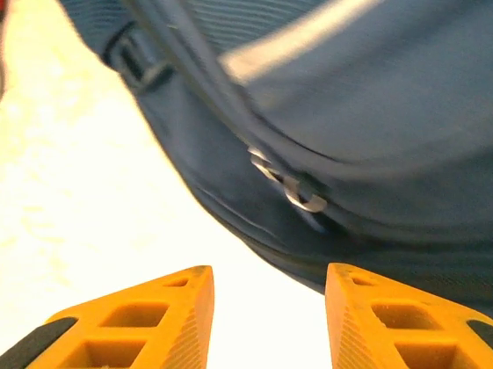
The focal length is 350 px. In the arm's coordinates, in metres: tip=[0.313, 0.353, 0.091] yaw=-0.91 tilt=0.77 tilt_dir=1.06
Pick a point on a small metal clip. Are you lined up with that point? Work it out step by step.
Small metal clip: pixel (297, 198)
Going straight down, the gripper lands at: (329, 262)
Offset right in the picture: about 0.000 m
Offset up in the picture: about 0.025 m
Picture right, in the arm's axes = (cos(yaw), sin(yaw)) = (cos(-0.91), sin(-0.91)) = (0.614, -0.790)
Picture up, in the arm's axes = (-sin(yaw), cos(yaw)) = (0.790, 0.614)
Move = offset right * picture right + offset up * picture up = 0.000 * (0.614, -0.790) + 0.025 * (0.790, 0.614) = (0.020, 0.015) m
Goal = tip + move = (0.313, 0.353) + (0.020, 0.015) = (0.333, 0.368) m
Length of the move = sqrt(0.020^2 + 0.015^2) = 0.025 m
Lined up (within 0.02 m)? 0.025 >= 0.02, so no
